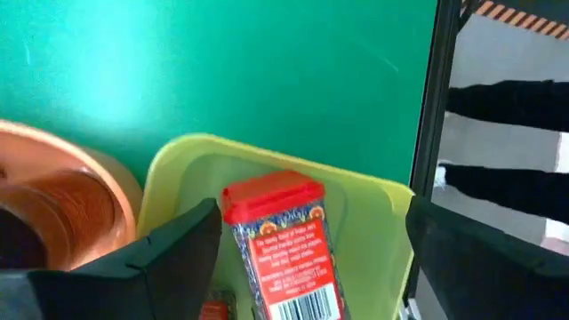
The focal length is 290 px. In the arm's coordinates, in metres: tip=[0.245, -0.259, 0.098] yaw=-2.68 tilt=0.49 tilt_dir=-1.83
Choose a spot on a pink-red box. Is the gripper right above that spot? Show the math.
Pink-red box: pixel (283, 244)
Going straight down, the gripper lands at: (296, 206)
Error right in the picture ~ -0.006 m
Error up in the picture ~ -0.016 m
Picture right, in the arm's axes = (cos(yaw), sin(yaw)) = (cos(-2.68), sin(-2.68)) = (-0.895, -0.445)
Picture up, in the arm's axes = (-sin(yaw), cos(yaw)) = (0.445, -0.895)
Move = error right * picture right + error up * picture up = -0.006 * (-0.895, -0.445) + (-0.016) * (0.445, -0.895) = (-0.002, 0.017) m
Goal = tip + move = (0.245, -0.259) + (-0.002, 0.017) = (0.243, -0.242) m
Distance to move = sqrt((-0.002)**2 + 0.017**2) = 0.017 m
Lined up (within 0.02 m)? 0.017 < 0.02, so yes
